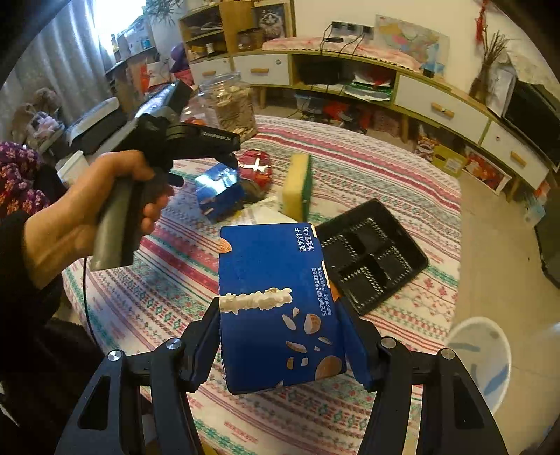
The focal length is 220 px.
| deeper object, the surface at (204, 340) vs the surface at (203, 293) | surface at (203, 293) |
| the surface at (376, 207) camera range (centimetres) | 25.4 |
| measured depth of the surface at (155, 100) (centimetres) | 16.5 |
